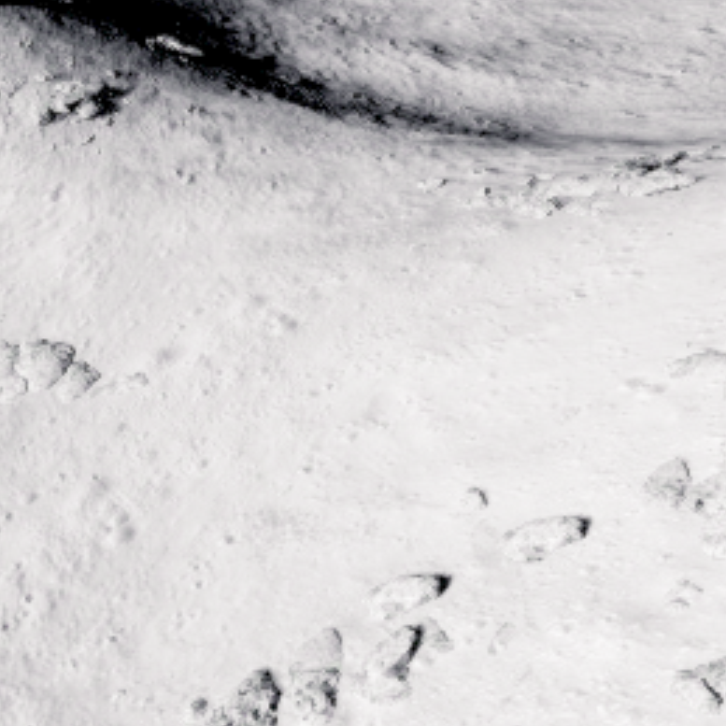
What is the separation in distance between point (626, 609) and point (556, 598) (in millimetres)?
1054

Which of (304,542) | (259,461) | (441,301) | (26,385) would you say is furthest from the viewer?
(26,385)

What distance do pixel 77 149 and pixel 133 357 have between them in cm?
1561

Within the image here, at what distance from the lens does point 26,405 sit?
25.6 metres

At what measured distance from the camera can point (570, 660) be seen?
12.5 metres

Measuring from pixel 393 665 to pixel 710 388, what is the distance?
7.00 m

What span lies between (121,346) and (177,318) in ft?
6.52

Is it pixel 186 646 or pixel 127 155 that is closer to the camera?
pixel 186 646

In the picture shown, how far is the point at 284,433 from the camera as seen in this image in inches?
827

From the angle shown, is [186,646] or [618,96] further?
[618,96]

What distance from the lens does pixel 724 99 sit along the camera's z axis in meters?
51.8

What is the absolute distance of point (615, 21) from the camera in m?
71.1

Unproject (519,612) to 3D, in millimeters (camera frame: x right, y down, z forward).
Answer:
(2053, 3433, 13697)

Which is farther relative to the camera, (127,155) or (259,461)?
(127,155)

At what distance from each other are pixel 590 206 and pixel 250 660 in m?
16.3

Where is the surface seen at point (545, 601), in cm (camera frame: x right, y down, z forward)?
(239, 325, 1366)

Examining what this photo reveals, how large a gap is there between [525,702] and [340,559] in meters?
5.04

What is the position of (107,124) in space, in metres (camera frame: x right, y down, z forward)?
(-11.79, -11.06, 39.34)

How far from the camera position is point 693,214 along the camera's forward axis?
23137 millimetres

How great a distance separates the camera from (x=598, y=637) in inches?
497

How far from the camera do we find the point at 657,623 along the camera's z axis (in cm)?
1240

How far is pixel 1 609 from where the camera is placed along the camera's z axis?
18594 mm

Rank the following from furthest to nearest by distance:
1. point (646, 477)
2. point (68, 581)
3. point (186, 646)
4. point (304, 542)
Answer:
1. point (68, 581)
2. point (304, 542)
3. point (186, 646)
4. point (646, 477)
